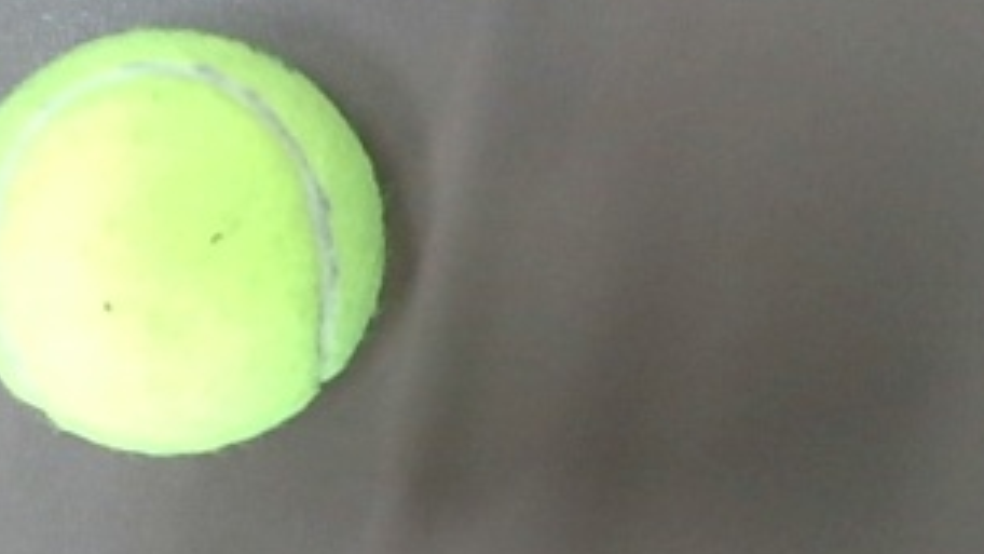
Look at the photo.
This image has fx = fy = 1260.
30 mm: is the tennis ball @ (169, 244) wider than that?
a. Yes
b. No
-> a
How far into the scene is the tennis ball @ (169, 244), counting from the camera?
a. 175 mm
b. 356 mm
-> a
